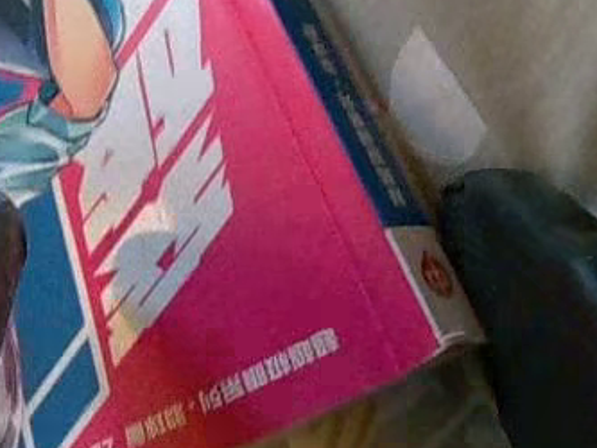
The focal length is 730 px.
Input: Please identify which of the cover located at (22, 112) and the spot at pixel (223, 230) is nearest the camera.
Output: spot at pixel (223, 230)
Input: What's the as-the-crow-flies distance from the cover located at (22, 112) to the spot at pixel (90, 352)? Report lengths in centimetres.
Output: 4.9
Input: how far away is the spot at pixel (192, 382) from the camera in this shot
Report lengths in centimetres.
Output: 10.5
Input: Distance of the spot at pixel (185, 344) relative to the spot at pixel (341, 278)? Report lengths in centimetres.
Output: 2.8
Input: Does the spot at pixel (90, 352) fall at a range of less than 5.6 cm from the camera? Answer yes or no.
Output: no
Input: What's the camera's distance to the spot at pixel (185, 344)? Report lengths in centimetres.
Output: 10.6
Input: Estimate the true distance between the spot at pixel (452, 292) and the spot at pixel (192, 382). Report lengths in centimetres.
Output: 4.0
